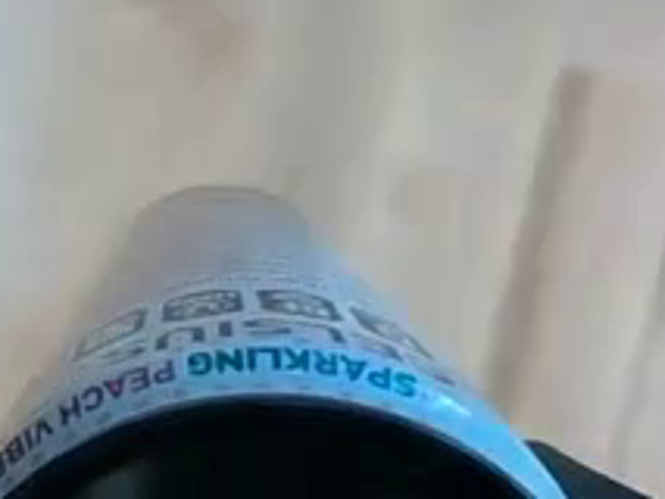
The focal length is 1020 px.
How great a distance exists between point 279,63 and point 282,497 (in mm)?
224

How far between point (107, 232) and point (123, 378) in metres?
0.204

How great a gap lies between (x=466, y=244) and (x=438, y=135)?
3.2 cm

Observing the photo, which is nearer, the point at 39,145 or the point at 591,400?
the point at 39,145

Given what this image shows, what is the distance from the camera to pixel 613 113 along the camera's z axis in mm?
311

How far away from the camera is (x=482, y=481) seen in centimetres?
7.6

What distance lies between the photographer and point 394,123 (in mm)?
295

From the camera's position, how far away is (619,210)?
31.1 cm

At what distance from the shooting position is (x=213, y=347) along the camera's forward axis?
79 mm

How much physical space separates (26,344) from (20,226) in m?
0.033

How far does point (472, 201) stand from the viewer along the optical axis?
300 mm

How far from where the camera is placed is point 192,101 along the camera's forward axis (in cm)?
28.2

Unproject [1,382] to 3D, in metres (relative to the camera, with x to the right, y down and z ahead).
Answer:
(-0.091, 0.036, 0.267)

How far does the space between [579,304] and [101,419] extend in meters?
0.250

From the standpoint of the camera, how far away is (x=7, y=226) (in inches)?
10.59

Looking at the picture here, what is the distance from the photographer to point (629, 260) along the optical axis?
1.021ft

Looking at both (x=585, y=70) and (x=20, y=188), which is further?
(x=585, y=70)

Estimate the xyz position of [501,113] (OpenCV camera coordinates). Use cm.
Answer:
(4.6, -3.8, 30.3)

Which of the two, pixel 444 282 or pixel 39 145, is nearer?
pixel 39 145

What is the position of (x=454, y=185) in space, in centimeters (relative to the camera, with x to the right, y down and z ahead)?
(3.3, -1.7, 29.9)
